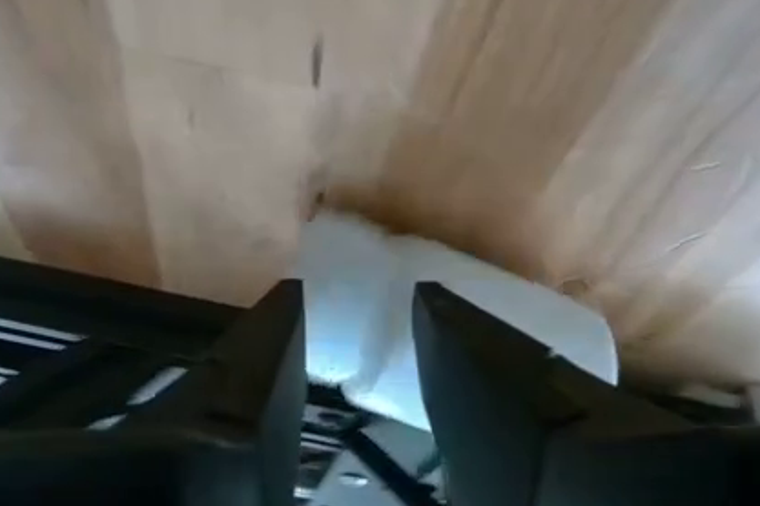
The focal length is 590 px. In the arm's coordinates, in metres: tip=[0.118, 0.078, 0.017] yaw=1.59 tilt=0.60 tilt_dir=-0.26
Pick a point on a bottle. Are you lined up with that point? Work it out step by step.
Bottle: pixel (347, 301)
Going straight down, the gripper lands at: (390, 159)
Offset right in the image ≈ -0.004 m
Offset up in the image ≈ -0.021 m
Image right, in the arm's axes = (cos(yaw), sin(yaw)) = (cos(1.59), sin(1.59)) = (-0.019, 1.000)
Image up, in the arm's axes = (-sin(yaw), cos(yaw)) = (-1.000, -0.019)
Move = offset right × image right + offset up × image up = -0.004 × (-0.019, 1.000) + (-0.021) × (-1.000, -0.019) = (0.021, -0.004) m
Target = tip + move = (0.118, 0.078) + (0.021, -0.004) = (0.139, 0.074) m
Distance to move = √(0.021² + (-0.004)²) = 0.021 m
Lined up (within 0.02 m)? 0.021 ≥ 0.02, so no
